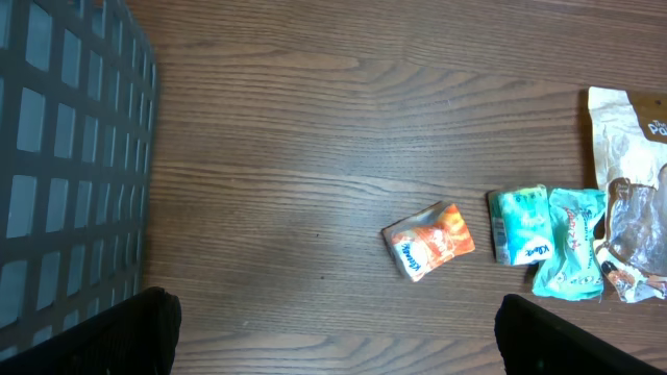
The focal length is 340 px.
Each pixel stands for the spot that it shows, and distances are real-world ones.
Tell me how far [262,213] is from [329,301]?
0.366 feet

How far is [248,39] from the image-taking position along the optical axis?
340 millimetres

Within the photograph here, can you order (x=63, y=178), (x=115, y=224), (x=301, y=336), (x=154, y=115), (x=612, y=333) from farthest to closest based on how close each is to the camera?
(x=612, y=333)
(x=301, y=336)
(x=154, y=115)
(x=115, y=224)
(x=63, y=178)

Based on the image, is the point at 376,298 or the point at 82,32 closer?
the point at 82,32

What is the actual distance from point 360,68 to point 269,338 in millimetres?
287

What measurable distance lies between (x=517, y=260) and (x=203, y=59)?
369 mm

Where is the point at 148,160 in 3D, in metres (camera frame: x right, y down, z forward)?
(-0.170, -0.025, 0.307)

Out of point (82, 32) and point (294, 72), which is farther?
point (294, 72)

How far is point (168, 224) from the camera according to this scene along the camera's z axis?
326 millimetres

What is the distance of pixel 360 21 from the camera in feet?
1.156

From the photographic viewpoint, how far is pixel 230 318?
0.329 m

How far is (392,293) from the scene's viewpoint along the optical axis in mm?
346

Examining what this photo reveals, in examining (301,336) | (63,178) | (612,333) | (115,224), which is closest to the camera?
(63,178)

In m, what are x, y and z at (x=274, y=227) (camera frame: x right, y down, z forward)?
(-0.060, 0.039, 0.336)

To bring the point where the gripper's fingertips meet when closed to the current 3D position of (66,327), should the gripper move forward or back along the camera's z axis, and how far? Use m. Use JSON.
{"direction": "forward", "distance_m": 0.083}

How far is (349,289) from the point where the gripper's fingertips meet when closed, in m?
0.255

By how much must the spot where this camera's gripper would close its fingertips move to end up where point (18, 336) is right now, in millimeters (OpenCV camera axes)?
(-134, 30, 48)

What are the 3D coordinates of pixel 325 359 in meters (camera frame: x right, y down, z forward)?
(-0.010, 0.171, 0.337)

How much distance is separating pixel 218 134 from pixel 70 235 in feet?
0.575

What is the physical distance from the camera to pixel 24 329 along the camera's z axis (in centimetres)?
14.7

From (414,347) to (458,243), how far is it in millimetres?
119

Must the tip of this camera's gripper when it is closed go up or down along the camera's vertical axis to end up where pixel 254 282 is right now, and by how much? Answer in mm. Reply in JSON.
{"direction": "down", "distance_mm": 59}

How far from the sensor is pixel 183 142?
12.98 inches

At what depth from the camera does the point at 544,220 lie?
331 millimetres

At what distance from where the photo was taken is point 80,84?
7.04 inches

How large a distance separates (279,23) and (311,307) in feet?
0.949
